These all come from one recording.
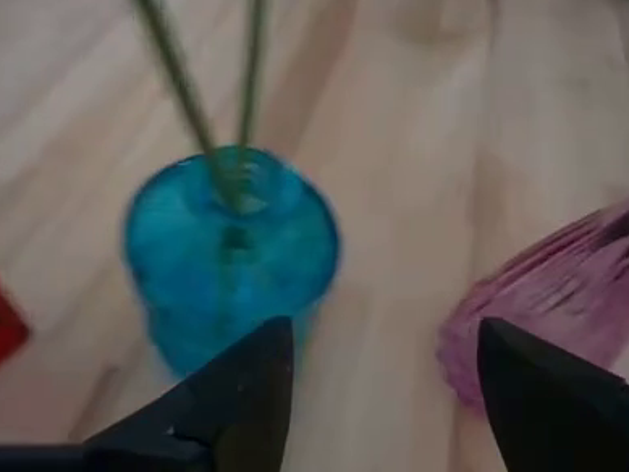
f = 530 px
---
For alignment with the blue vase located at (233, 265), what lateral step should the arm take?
44 mm left
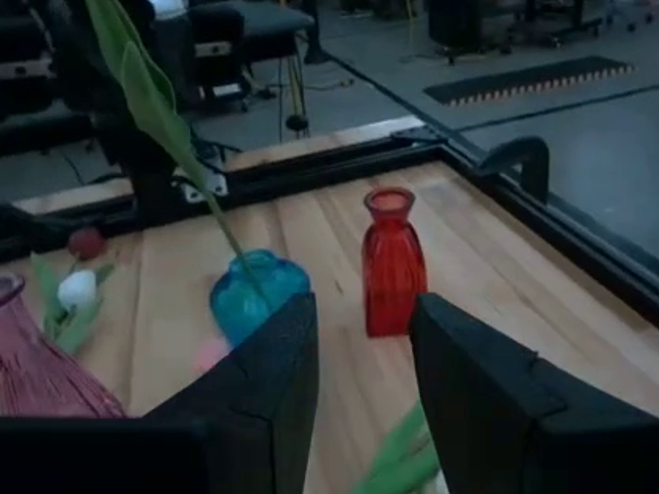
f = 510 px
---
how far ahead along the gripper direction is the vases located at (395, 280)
approximately 252 mm
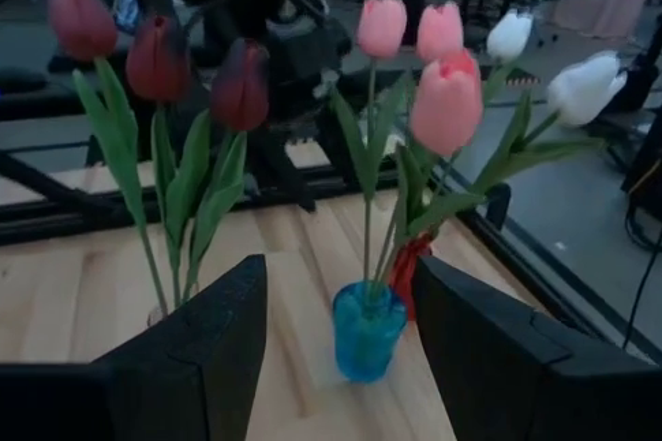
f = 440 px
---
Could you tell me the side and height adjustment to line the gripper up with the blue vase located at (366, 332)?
45 mm right and 194 mm down
